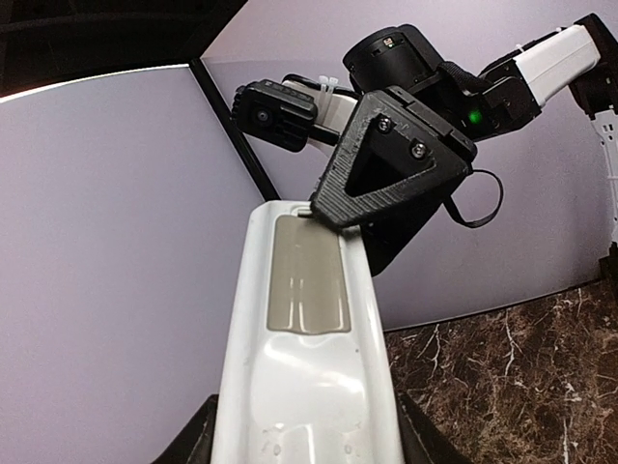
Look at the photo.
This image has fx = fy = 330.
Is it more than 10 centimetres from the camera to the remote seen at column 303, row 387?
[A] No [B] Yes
[A] No

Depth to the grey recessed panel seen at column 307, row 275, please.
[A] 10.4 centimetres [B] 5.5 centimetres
[A] 10.4 centimetres

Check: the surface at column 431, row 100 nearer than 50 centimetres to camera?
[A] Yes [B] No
[A] Yes

